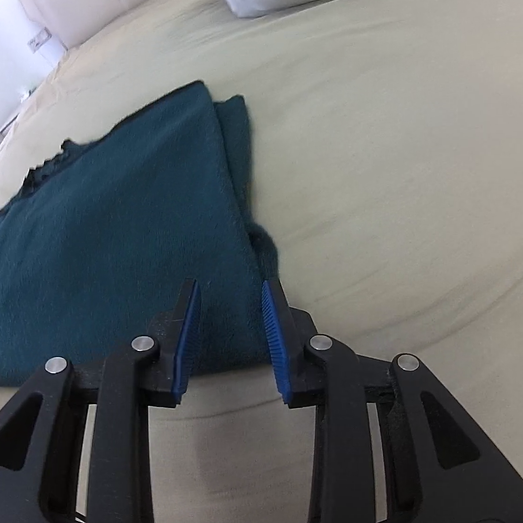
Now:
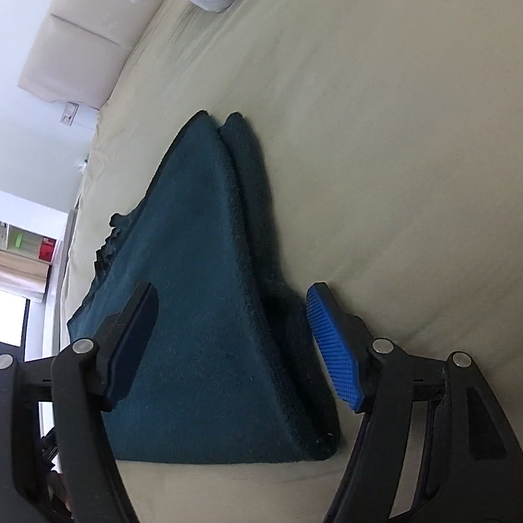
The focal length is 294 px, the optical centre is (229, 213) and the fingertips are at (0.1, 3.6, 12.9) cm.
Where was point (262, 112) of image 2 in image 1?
[264, 105]
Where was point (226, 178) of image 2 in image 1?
[215, 139]
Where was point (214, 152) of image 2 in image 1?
[206, 117]
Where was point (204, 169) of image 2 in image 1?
[191, 127]
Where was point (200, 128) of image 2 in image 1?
[196, 95]
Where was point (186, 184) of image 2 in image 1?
[166, 132]
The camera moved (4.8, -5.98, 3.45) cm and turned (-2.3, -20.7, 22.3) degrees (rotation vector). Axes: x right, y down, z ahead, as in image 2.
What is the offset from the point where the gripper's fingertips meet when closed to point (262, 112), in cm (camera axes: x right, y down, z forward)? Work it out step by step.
Same point in image 1: (264, 105)
Lens distortion: small
Without the rotation = (264, 105) rotated by (2.3, 20.7, -22.3) degrees = (327, 54)
Disparity in x = 327 - 262 = 65 px
Pixels from centre = 327 - 229 = 98 px
Depth = (focal length × move right - pixels from centre × move ahead) / disparity = (294 × 4.8 - 98 × 3.45) / 65 = (1411.2 - 338.1) / 65 = 1073.1 / 65 = 16.5 cm
Right of the camera ≈ 2.0 cm
Down from the camera ≈ -6.0 cm
Offset = (right, down, depth) - fingertips = (2.0, -6.0, 16.5) - (0.1, 3.6, 12.9) = (1.9, -9.6, 3.6) cm
Between the fingers? no
